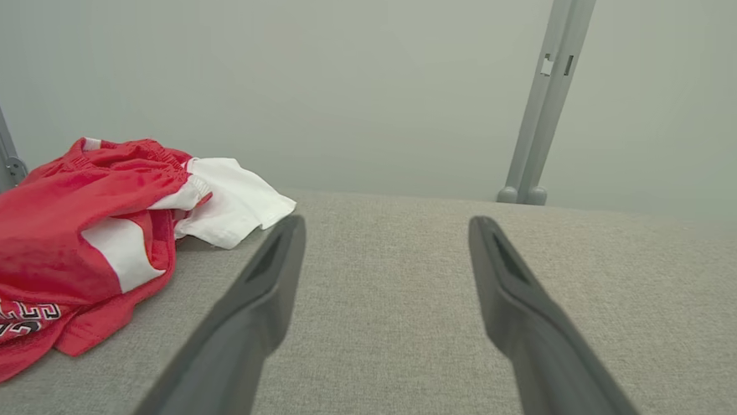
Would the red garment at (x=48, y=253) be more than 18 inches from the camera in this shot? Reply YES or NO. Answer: NO
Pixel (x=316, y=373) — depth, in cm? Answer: Around 26 centimeters.
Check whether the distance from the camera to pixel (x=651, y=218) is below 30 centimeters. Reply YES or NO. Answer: NO
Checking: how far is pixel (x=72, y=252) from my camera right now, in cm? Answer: It's 24 centimeters away.
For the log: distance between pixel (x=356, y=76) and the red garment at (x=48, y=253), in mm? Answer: I'd say 522 millimeters.
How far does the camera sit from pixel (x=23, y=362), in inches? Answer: Somewhere near 9 inches.
